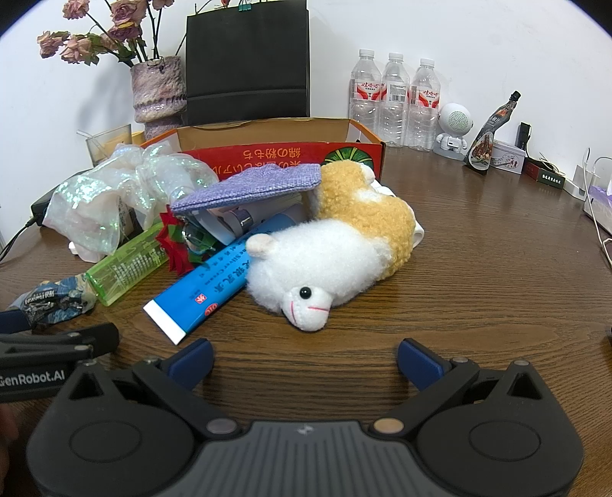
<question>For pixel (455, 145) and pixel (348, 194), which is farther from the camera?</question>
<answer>Pixel (455, 145)</answer>
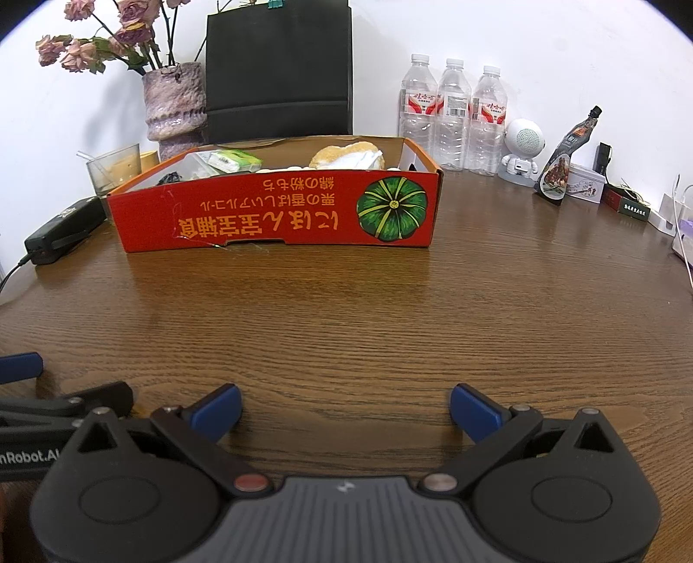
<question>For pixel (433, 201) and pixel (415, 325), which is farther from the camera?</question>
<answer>Pixel (433, 201)</answer>
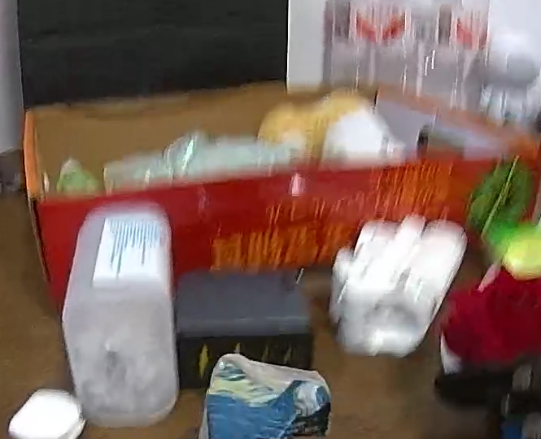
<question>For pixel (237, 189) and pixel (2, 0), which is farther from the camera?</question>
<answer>Pixel (2, 0)</answer>
